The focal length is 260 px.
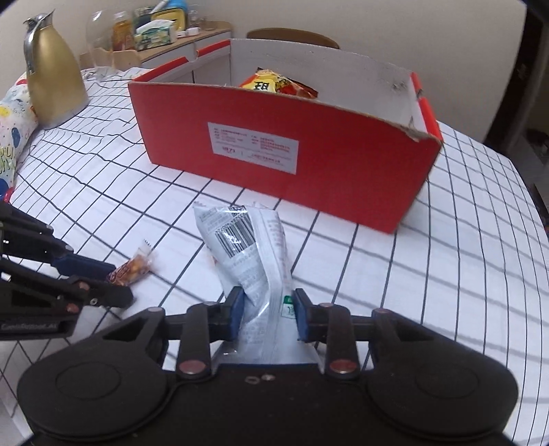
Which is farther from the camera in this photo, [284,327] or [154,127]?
[154,127]

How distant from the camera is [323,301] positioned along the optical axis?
0.181 m

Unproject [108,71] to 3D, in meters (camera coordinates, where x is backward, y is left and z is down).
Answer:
(-0.537, 0.481, -0.487)

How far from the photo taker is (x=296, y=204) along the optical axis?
237 mm

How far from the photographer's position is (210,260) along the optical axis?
0.658 ft

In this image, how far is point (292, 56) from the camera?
301mm

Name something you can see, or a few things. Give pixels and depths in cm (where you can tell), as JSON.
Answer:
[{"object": "silver snack bag", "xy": [250, 250], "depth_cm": 14.2}, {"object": "patterned pouch", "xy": [13, 130]}, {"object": "gold thermos jug", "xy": [51, 71]}, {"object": "small snack", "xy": [132, 269], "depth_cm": 17.7}]

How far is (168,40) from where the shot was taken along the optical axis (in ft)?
2.191

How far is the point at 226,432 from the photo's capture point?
37 millimetres

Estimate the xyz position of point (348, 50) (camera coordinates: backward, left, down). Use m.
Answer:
(-0.838, -0.337, -0.773)

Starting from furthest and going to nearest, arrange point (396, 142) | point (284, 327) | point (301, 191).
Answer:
point (301, 191)
point (396, 142)
point (284, 327)

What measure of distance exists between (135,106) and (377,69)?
302mm

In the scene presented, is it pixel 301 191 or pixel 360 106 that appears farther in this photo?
pixel 360 106

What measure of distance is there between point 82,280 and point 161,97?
0.538ft

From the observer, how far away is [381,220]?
0.207 meters

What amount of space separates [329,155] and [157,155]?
19.3 cm

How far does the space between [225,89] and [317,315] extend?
0.160 meters

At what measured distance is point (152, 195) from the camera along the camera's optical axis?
0.244 meters
